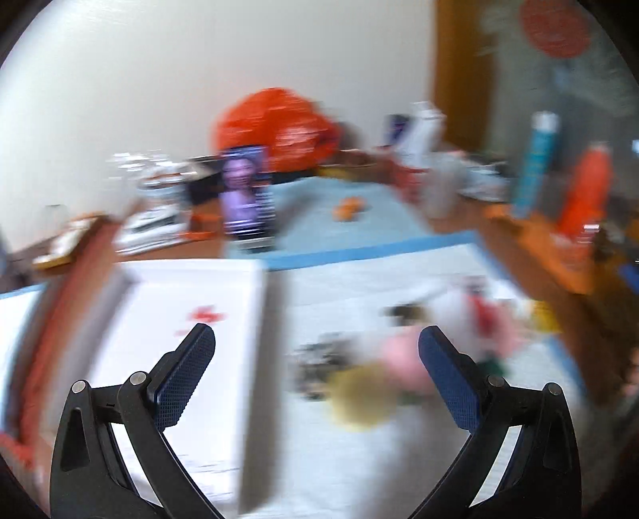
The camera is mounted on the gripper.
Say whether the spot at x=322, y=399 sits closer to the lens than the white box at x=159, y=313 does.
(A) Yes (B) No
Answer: A
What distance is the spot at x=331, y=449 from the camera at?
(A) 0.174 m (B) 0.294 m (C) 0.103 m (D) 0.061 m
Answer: A
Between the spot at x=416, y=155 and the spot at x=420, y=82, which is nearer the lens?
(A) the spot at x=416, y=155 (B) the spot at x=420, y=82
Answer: A
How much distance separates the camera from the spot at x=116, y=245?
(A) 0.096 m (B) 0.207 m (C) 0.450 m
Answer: C
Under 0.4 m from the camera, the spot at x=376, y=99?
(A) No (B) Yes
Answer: A
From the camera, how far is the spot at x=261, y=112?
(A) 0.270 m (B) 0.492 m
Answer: B
